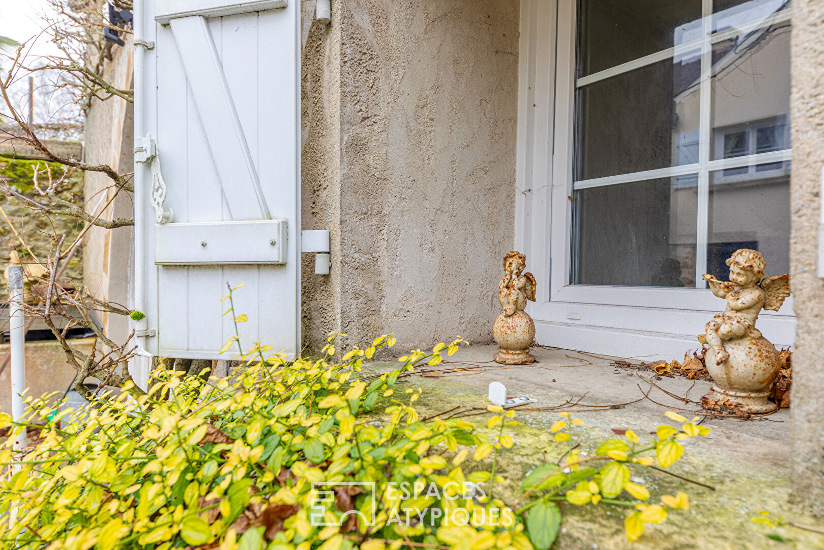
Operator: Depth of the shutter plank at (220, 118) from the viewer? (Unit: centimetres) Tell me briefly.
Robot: Depth: 107.5 centimeters.
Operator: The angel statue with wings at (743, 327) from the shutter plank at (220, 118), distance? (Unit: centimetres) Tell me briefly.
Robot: Roughly 103.1 centimeters in a straight line.
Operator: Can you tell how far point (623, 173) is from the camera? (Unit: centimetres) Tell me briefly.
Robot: 123.3 centimeters, roughly.
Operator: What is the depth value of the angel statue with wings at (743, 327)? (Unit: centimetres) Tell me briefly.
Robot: 76.8 centimeters, roughly.
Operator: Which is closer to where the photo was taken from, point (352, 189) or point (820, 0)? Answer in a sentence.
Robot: It looks like point (820, 0) is nearer.
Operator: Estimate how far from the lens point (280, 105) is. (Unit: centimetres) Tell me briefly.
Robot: Roughly 106.3 centimeters from the viewpoint.
